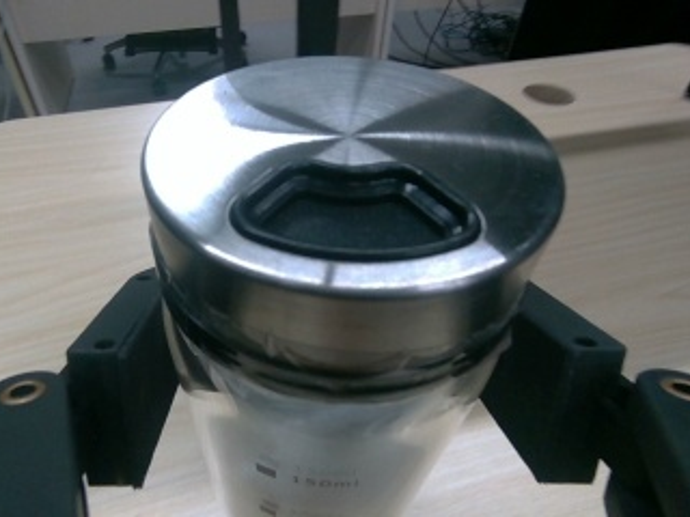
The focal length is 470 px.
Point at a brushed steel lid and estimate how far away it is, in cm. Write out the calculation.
Position in the image: (356, 186)
Endpoints: (152, 216), (559, 216)
Apparent size = 559 − 152 = 407 px
Physical size ≈ 5.1 cm
Depth = focal length × physical size / apparent size = 470 × 5.1 / 407 = 5.9 cm
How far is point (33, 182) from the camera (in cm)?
35.3
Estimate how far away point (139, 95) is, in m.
1.821
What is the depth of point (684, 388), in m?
0.063
